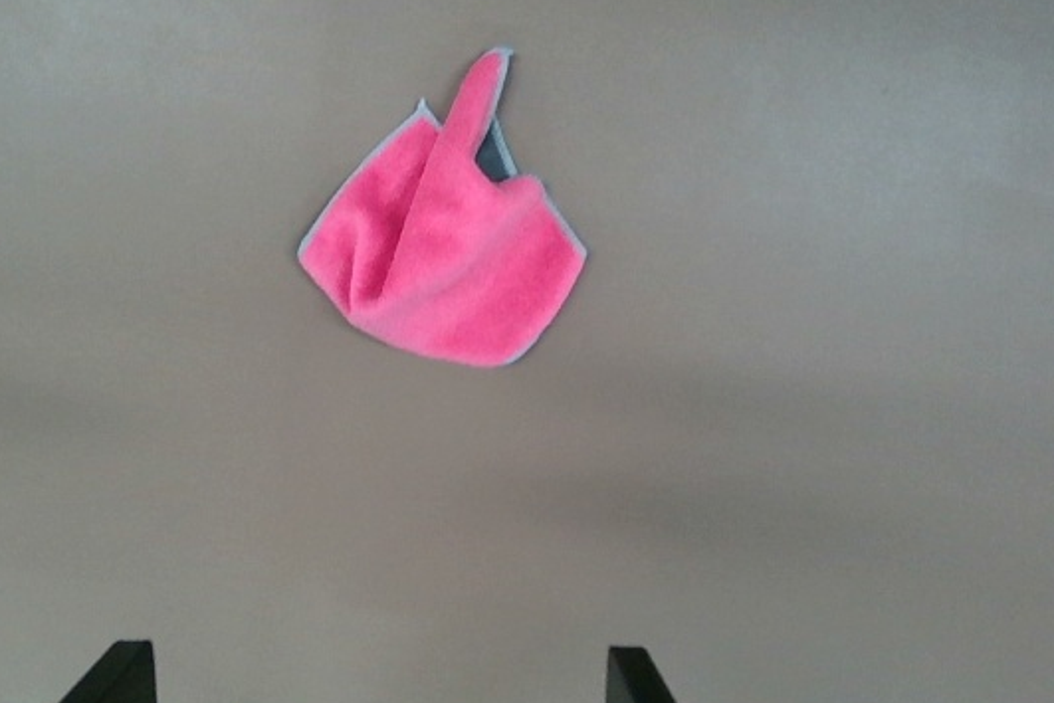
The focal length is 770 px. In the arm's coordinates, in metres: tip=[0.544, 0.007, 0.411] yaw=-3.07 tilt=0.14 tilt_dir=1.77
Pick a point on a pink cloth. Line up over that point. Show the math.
Pink cloth: pixel (448, 262)
Going straight down, the gripper lands at: (408, 327)
Offset right in the picture ≈ 0.029 m
Offset up in the picture ≈ 0.048 m
Picture right, in the arm's axes = (cos(yaw), sin(yaw)) = (cos(-3.07), sin(-3.07)) = (-0.997, -0.072)
Picture up, in the arm's axes = (-sin(yaw), cos(yaw)) = (0.072, -0.997)
Move = offset right · picture right + offset up · picture up = 0.029 · (-0.997, -0.072) + 0.048 · (0.072, -0.997) = (-0.025, -0.050) m
Goal = tip + move = (0.544, 0.007) + (-0.025, -0.050) = (0.519, -0.043) m
Distance to move = √((-0.025)² + (-0.050)²) = 0.056 m
Already lined up (within 0.02 m)? 0.056 ≥ 0.02, so no
